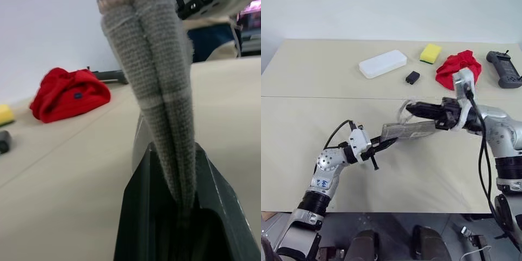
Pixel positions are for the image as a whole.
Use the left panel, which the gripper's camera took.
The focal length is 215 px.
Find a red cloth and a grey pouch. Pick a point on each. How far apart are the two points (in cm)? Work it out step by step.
Red cloth: at (69, 100), depth ~ 42.8 cm
Grey pouch: at (156, 81), depth ~ 5.7 cm
Difference in the image plane ~ 17.8 cm
Depth difference = 42.8 - 5.7 = 37.1 cm
Total distance = sqrt(difference in the image plane**2 + depth difference**2) = sqrt(17.8**2 + 37.1**2) = 41.1 cm
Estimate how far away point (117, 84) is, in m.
0.645
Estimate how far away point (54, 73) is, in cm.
47.8
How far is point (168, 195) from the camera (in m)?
0.061
